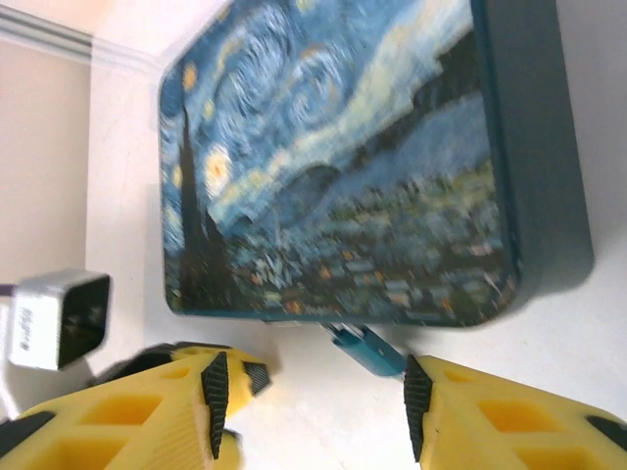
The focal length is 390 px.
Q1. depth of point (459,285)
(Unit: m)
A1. about 0.088 metres

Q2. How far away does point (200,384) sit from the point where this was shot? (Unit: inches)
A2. about 2.9 inches

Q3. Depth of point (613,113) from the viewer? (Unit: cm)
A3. about 12.3 centimetres

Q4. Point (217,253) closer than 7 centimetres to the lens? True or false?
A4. false

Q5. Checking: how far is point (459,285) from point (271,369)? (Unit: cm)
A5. about 19.2 centimetres

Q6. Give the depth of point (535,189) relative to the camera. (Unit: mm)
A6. about 91 millimetres

